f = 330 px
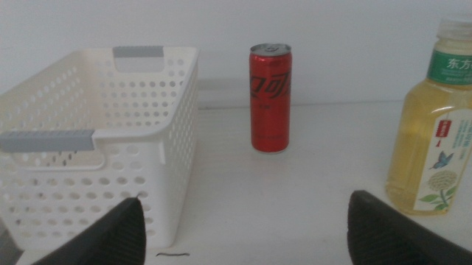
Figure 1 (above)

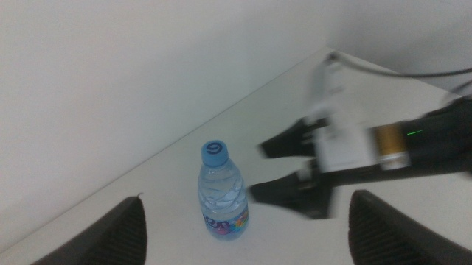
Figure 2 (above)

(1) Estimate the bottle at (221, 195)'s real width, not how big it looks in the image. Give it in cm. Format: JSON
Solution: {"estimate_cm": 6.1}
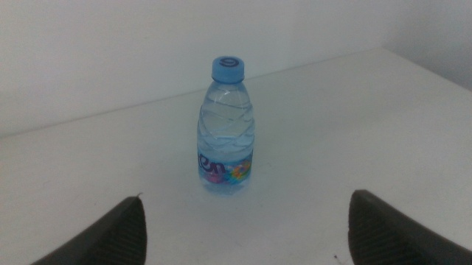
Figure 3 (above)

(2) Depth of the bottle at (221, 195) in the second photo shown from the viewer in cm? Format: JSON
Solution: {"estimate_cm": 40.9}
